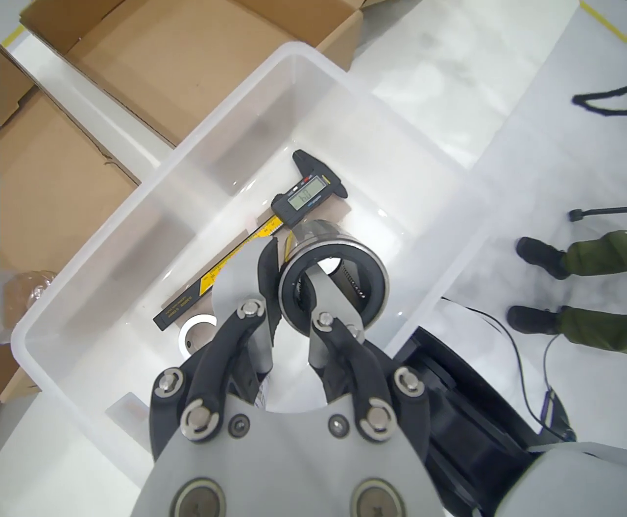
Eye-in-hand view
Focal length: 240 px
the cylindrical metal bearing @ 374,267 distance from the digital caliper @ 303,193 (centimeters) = 14.0
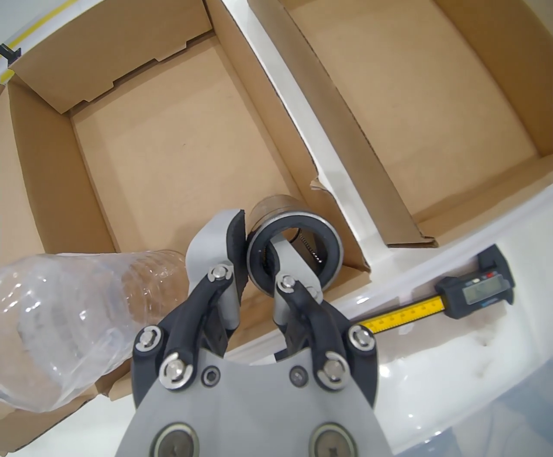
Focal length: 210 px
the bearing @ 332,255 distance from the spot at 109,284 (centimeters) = 12.1
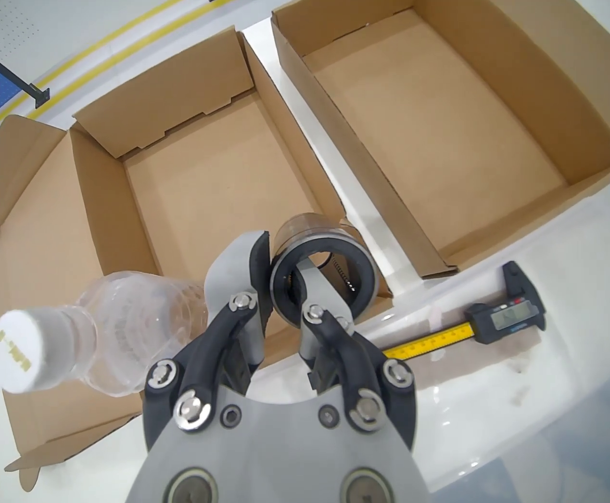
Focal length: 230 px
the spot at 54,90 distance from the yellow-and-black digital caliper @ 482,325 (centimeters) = 261.5
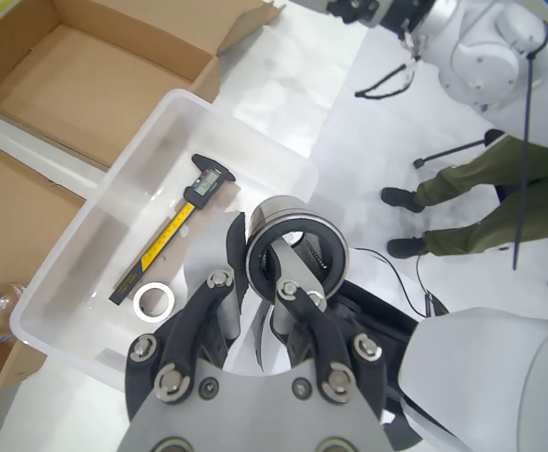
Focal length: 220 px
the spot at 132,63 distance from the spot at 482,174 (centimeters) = 122.8
